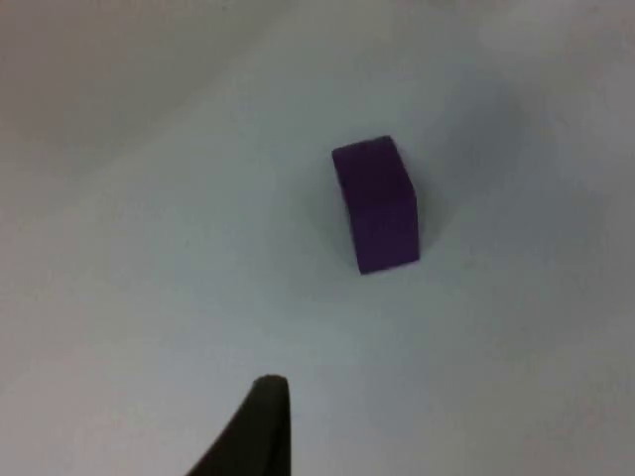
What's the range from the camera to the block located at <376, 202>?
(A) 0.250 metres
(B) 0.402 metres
(A)
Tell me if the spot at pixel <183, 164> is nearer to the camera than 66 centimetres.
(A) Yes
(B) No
(A)
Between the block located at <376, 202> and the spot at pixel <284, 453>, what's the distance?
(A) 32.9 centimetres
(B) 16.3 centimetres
(B)
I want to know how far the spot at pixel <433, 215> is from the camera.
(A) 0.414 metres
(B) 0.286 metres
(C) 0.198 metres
(B)
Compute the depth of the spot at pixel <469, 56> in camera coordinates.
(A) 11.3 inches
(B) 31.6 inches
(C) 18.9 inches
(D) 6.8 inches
(A)
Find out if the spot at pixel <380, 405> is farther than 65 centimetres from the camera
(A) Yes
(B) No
(B)
